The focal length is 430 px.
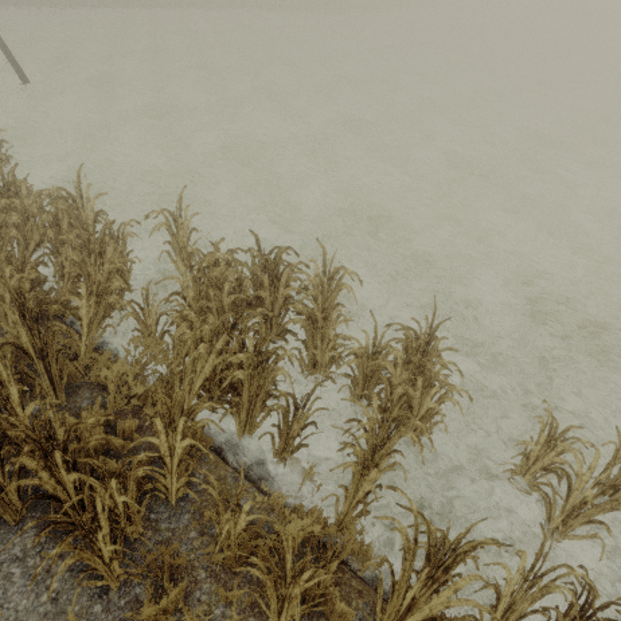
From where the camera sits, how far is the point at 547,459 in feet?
16.5

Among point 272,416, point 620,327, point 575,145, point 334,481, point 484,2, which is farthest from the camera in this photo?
point 484,2

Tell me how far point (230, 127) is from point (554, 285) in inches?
492

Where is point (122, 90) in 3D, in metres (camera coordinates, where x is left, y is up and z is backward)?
(8.37, 9.76, -18.96)

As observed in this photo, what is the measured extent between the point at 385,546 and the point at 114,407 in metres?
3.73

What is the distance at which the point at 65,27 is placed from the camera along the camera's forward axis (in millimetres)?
30550

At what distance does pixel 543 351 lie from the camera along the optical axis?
25.8 ft

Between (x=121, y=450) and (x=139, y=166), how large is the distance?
10278 mm

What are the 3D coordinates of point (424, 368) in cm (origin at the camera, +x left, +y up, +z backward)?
(-152, -80, -586)

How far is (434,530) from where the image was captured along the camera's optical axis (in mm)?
3786

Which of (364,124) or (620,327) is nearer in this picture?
(620,327)

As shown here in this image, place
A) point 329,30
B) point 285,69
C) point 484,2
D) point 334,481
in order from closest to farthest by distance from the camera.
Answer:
point 334,481, point 285,69, point 329,30, point 484,2

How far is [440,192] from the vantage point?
13093 millimetres

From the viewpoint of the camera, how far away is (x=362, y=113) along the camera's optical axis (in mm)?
19001

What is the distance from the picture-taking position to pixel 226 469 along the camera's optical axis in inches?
203

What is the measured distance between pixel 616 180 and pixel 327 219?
10.9 meters

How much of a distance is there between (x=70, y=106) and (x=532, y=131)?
62.6 ft

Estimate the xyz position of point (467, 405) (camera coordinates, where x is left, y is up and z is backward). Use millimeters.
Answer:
(-2409, -1471, -6721)

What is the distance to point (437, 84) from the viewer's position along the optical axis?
2428cm

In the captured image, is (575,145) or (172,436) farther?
(575,145)

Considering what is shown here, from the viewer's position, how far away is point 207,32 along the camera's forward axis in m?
31.2

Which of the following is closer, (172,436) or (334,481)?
(172,436)
